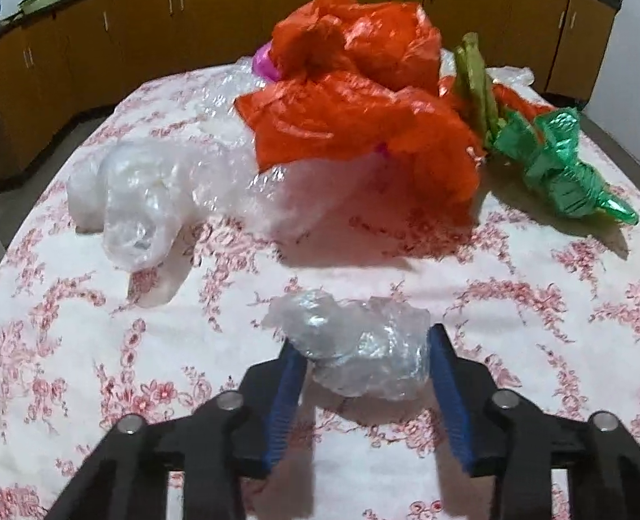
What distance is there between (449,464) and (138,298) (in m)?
0.16

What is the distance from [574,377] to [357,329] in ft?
0.35

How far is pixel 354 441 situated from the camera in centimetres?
11.6

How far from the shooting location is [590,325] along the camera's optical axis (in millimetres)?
138

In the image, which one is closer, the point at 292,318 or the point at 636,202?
the point at 292,318

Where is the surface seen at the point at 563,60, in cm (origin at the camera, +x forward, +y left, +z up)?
(132.5, -130.4, 111.8)

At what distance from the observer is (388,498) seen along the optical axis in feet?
0.33

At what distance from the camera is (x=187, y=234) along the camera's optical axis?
19.4cm

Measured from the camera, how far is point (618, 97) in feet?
4.04

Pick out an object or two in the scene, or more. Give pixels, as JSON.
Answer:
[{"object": "clear plastic wad", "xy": [357, 345]}]

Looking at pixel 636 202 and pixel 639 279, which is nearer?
pixel 639 279

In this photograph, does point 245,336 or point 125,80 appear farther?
point 125,80

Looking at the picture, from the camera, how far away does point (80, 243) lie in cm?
19.4

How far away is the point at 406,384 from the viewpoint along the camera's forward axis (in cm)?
11.0

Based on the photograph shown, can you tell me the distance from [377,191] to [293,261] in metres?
0.07

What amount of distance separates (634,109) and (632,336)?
6.463ft

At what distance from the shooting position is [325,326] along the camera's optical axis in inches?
4.48

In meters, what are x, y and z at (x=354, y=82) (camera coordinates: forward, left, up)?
(0.134, -0.013, 0.075)
